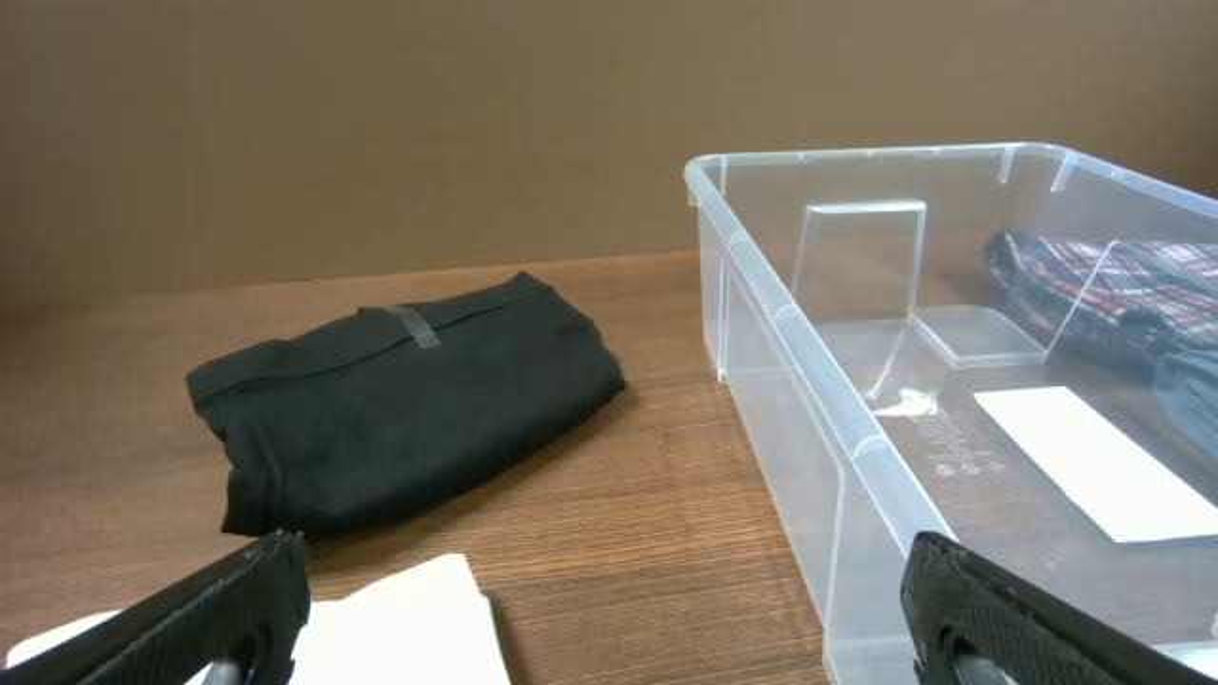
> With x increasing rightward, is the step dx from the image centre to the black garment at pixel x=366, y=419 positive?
no
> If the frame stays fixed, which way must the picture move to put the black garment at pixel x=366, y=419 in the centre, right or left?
right
